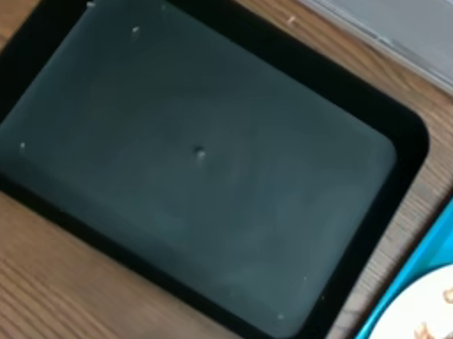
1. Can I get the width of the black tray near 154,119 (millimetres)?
I'd say 191 mm.
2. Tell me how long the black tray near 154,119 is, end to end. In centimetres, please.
Probably 27.6 cm.
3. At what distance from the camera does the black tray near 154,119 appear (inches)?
Close to 15.7 in.
